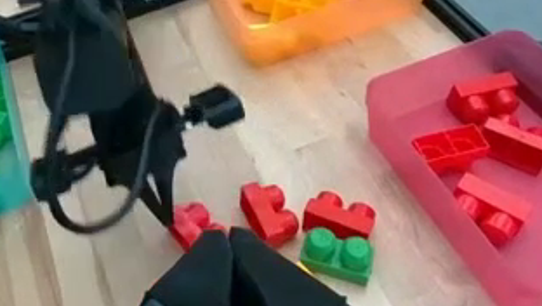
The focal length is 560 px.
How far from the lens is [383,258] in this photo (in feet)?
1.801

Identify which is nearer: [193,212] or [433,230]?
[193,212]

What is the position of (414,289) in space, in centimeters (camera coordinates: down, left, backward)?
(12.2, -12.5, -53.0)

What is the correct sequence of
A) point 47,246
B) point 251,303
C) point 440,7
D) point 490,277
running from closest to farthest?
point 251,303, point 490,277, point 47,246, point 440,7

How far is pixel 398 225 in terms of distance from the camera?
0.571m

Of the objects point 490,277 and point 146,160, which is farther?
point 490,277

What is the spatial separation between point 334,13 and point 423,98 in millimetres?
146

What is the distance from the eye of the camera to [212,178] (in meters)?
0.608

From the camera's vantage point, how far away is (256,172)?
2.006 feet

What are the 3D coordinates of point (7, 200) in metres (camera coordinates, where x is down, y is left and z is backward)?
(0.052, 0.284, -0.570)

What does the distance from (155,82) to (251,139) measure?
6.13 inches

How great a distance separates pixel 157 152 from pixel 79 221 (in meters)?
0.211

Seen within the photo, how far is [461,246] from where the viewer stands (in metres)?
0.535

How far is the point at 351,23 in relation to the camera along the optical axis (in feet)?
2.342

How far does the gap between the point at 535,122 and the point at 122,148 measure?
438mm

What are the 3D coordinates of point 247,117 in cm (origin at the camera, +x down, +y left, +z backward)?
(-4.1, 3.0, -66.0)

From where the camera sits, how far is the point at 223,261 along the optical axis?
3.45 inches

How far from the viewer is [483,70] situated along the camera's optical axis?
2.144 feet

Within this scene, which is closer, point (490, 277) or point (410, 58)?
point (490, 277)

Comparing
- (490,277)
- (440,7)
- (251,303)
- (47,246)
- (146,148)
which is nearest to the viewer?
(251,303)

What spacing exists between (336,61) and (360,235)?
25.8cm

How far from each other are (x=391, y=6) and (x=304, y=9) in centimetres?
10.5

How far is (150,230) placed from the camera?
0.569 m
